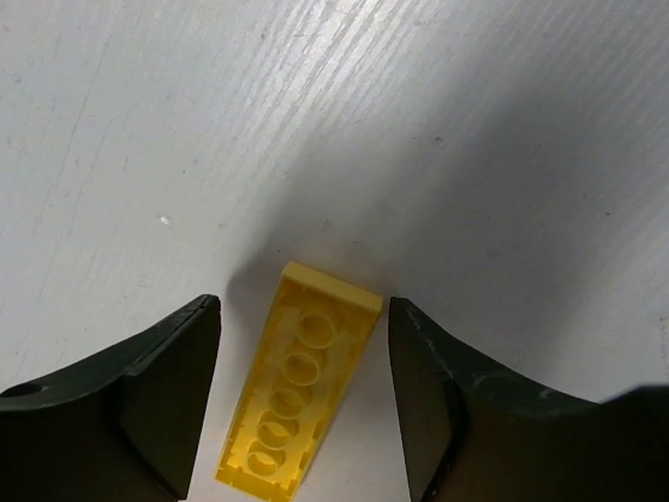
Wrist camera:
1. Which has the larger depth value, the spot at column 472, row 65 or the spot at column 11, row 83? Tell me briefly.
The spot at column 11, row 83.
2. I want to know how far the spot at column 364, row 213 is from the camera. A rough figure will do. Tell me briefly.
Looks like 14cm.
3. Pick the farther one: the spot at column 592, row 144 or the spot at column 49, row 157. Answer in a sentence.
It would be the spot at column 49, row 157.
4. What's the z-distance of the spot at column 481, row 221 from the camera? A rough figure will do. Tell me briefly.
Depth: 14cm.
